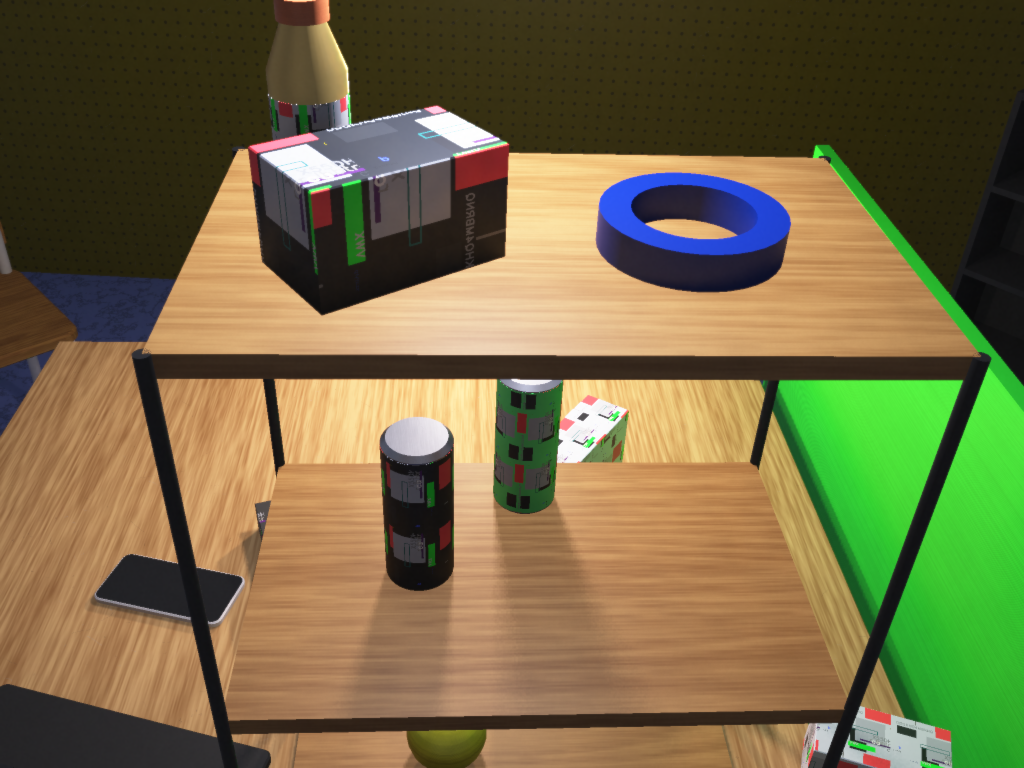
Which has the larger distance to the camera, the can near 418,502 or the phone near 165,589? The phone
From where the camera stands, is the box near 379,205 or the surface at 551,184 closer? The box near 379,205
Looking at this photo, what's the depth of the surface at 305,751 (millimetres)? 971 millimetres
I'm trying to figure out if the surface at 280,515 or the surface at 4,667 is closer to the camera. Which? The surface at 280,515
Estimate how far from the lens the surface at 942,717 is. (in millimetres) 1064 millimetres
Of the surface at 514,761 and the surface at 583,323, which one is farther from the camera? The surface at 514,761
